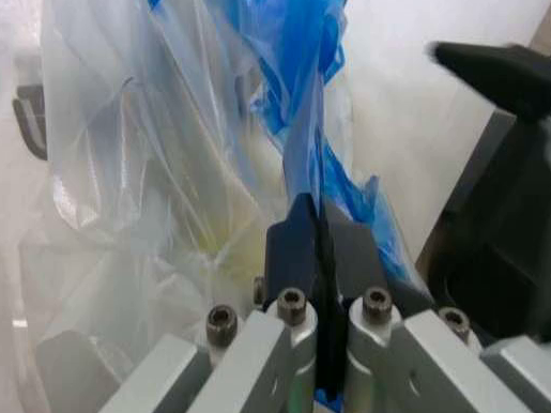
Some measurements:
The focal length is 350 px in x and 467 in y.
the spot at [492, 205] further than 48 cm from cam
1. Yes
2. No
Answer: 1.
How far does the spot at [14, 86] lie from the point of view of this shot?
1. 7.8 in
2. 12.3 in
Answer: 1.
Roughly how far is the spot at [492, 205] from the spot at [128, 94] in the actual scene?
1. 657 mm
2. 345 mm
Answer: 1.
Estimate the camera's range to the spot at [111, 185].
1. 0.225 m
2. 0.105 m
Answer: 1.
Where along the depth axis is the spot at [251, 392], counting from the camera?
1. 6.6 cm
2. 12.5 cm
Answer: 1.
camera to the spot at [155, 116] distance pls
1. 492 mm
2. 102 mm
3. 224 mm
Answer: 3.
